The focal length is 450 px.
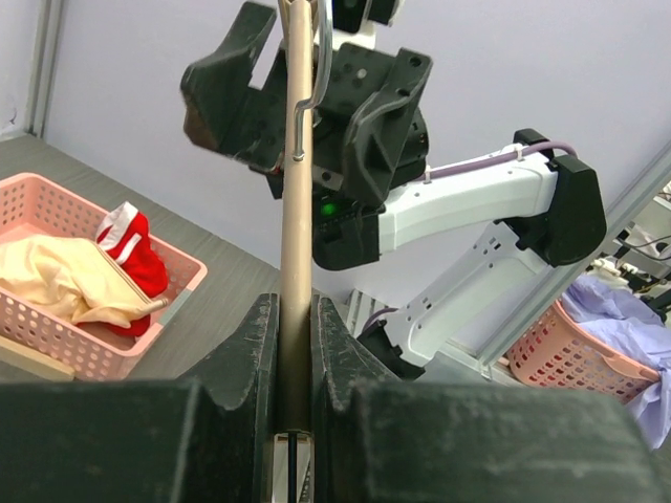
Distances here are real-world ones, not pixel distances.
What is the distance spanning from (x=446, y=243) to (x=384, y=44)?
0.363m

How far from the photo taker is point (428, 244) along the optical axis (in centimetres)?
86.6

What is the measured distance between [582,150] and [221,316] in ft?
2.056

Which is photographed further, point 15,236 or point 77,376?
point 15,236

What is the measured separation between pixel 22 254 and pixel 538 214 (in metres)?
0.562

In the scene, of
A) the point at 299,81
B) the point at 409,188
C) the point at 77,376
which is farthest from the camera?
the point at 77,376

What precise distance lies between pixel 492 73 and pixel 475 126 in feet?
0.267

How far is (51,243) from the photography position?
51.0cm

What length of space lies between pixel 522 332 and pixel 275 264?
19.31 inches

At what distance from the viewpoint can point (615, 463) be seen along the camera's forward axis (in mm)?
33

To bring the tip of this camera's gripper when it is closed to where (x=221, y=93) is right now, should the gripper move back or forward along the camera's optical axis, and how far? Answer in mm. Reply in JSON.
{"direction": "forward", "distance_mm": 100}

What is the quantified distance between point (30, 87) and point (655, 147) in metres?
1.089

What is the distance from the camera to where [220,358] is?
0.294 feet

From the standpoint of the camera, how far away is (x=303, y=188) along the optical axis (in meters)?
0.157

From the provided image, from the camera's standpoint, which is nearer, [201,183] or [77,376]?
[77,376]

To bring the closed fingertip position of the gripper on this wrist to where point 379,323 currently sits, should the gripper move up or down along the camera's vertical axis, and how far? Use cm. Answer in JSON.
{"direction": "down", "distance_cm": 7.6}

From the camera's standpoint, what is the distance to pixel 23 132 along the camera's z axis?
84.6cm

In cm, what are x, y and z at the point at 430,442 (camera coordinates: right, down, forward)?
(0.7, 1.4, 3.3)

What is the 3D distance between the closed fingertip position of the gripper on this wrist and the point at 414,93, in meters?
0.179

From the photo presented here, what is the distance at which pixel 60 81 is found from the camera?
2.724 feet

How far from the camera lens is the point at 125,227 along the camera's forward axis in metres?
0.598

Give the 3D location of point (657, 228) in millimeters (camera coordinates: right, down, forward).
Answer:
(709, -49, 1058)

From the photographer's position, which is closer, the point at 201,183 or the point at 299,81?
the point at 299,81

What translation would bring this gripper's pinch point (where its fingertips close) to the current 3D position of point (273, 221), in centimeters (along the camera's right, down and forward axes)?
(-10.9, -7.7, 73.5)

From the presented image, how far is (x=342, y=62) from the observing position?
294 millimetres

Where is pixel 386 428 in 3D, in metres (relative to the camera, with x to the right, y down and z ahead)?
(0.004, 0.014, 0.036)

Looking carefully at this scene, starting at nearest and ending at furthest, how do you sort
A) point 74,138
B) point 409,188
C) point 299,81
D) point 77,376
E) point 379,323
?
1. point 299,81
2. point 409,188
3. point 77,376
4. point 379,323
5. point 74,138
